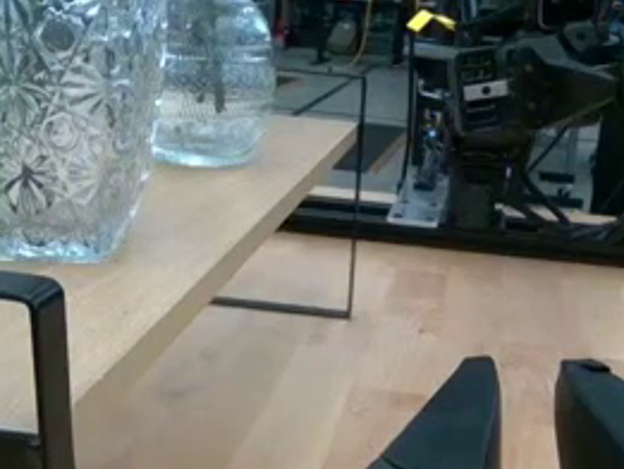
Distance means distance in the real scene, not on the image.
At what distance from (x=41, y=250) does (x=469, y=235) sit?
55.9 centimetres

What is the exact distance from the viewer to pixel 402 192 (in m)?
0.875

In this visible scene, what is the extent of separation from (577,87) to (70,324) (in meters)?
0.363

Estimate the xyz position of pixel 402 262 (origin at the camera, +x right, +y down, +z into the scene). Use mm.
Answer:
(87, 26, 727)

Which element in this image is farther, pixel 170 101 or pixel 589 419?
pixel 170 101

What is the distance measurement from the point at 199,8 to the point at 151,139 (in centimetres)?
13.0

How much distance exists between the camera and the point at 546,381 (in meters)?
0.511

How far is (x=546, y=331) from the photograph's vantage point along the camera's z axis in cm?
58.8

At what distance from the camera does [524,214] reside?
79.1cm

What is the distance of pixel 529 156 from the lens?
2.374ft

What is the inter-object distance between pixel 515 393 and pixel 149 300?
0.321 m

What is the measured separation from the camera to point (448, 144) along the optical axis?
76.7 centimetres

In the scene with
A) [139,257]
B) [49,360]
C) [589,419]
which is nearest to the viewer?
[589,419]

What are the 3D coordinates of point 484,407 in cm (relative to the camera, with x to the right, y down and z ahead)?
(1.9, 2.0, 8.5)

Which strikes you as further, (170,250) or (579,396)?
(170,250)

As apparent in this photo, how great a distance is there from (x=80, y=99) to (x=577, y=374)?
0.637 feet

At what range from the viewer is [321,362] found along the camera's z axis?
1.758ft

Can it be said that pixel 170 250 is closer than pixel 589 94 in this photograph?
Yes

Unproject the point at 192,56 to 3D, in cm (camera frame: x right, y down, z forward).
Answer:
(-5.5, -8.5, 38.5)

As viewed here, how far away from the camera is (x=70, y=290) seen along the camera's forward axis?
25.1 cm

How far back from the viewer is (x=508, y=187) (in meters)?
0.754

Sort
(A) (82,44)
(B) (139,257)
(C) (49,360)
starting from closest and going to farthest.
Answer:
(C) (49,360) < (A) (82,44) < (B) (139,257)

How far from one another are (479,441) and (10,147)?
0.665 feet
